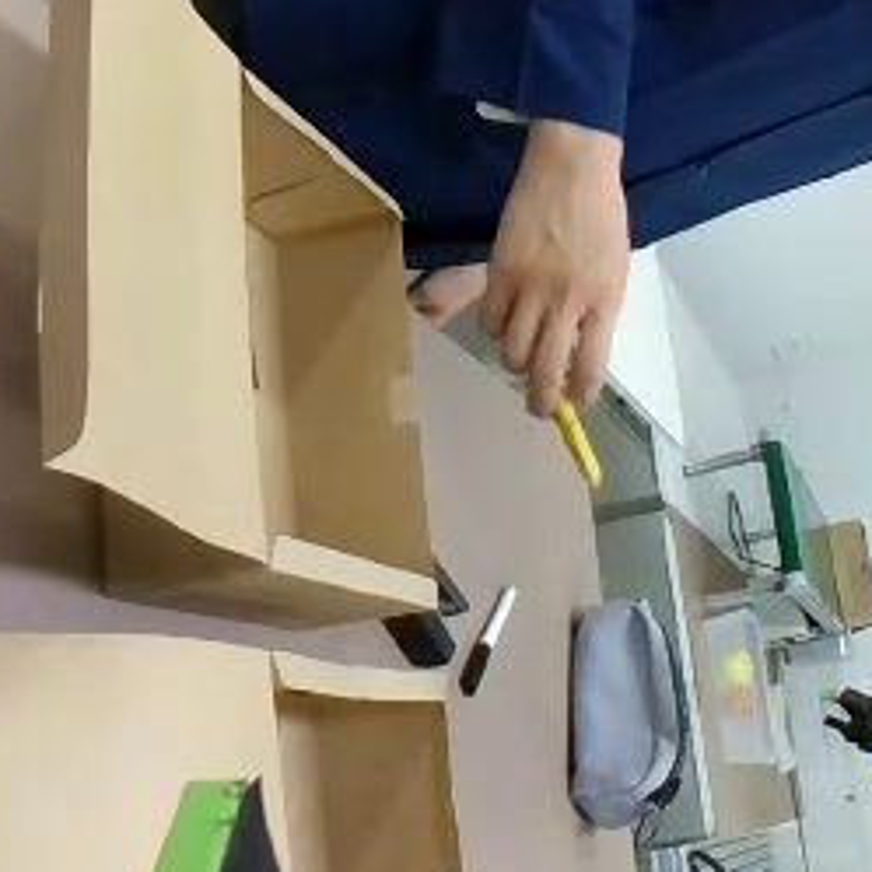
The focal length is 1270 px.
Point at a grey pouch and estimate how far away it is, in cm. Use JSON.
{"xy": [628, 723], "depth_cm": 114.1}
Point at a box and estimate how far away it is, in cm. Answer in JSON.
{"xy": [225, 285], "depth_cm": 51.4}
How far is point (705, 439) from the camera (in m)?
2.529
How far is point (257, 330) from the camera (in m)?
0.718
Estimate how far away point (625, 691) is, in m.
1.164
